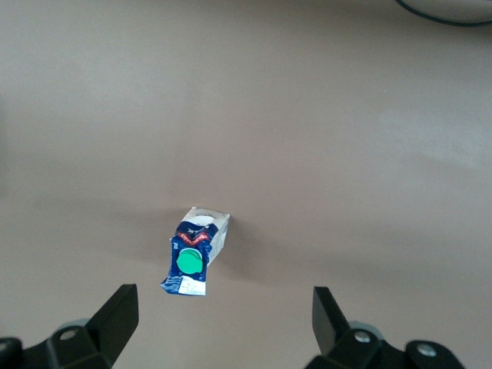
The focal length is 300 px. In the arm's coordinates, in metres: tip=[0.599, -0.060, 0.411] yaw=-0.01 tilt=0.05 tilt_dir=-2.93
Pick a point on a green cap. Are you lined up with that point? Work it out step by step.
Green cap: at (190, 264)
Going straight down, the gripper lands at: (250, 189)
Error right in the picture ≈ -0.075 m
Error up in the picture ≈ -0.074 m
Picture right, in the arm's axes = (cos(yaw), sin(yaw)) = (cos(-0.01), sin(-0.01)) = (1.000, -0.010)
Picture up, in the arm's axes = (-sin(yaw), cos(yaw)) = (0.010, 1.000)
Move = error right · picture right + error up · picture up = -0.075 · (1.000, -0.010) + (-0.074) · (0.010, 1.000) = (-0.076, -0.073) m
Target = tip + move = (0.599, -0.060) + (-0.076, -0.073) = (0.523, -0.133) m
Length of the move = √((-0.076)² + (-0.073)²) = 0.105 m
Lined up (within 0.02 m)? 0.105 ≥ 0.02, so no
